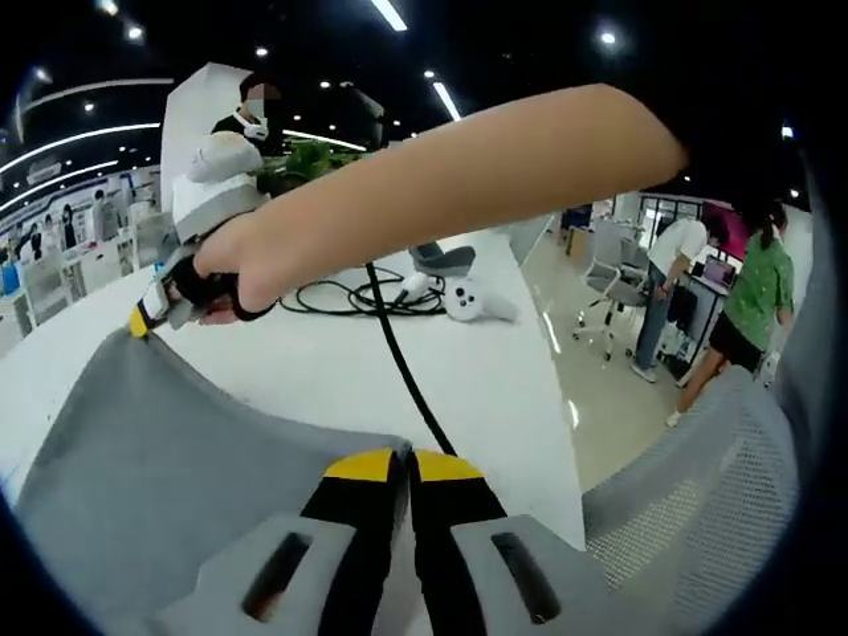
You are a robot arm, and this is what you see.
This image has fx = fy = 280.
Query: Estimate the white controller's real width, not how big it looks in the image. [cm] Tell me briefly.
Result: Probably around 5.7 cm.
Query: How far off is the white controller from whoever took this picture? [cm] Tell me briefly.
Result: Maybe 45.4 cm.
